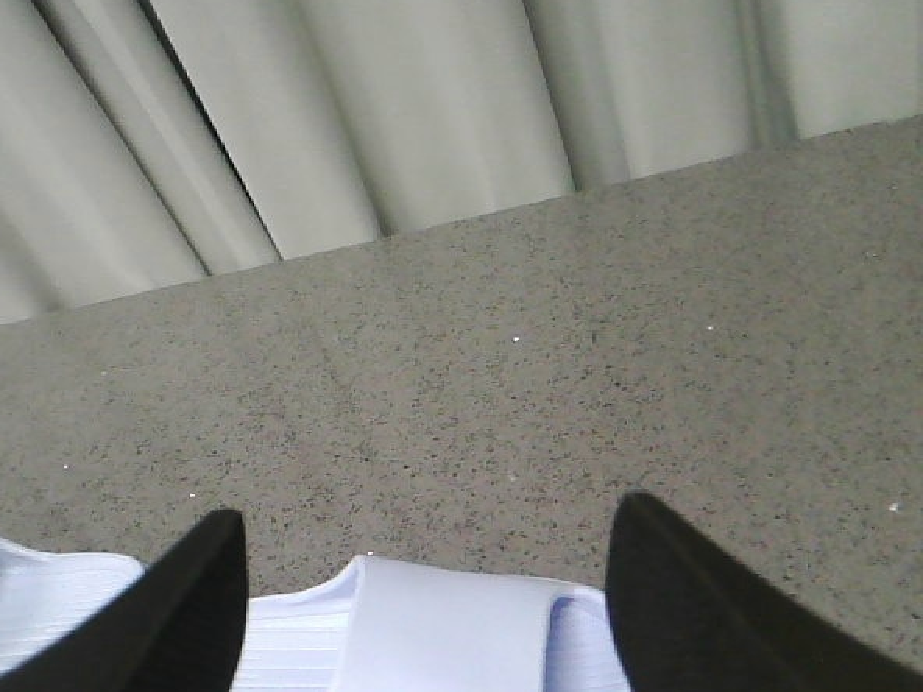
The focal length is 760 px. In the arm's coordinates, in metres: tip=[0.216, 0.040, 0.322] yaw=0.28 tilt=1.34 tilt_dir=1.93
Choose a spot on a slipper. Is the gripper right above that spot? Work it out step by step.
Slipper: at (398, 649)
Going straight down, the gripper lands: below the image
Offset right in the image ≈ -0.061 m
Offset up in the image ≈ 0.091 m
Image right, in the arm's axes = (cos(yaw), sin(yaw)) = (cos(0.28), sin(0.28)) = (0.961, 0.276)
Image up, in the arm's axes = (-sin(yaw), cos(yaw)) = (-0.276, 0.961)
Move = offset right · image right + offset up · image up = -0.061 · (0.961, 0.276) + 0.091 · (-0.276, 0.961) = (-0.084, 0.071) m
Target = tip + move = (0.216, 0.040) + (-0.084, 0.071) = (0.132, 0.111) m
Length of the move = √((-0.084)² + 0.071²) = 0.110 m
Lined up (within 0.02 m)? 0.110 ≥ 0.02, so no
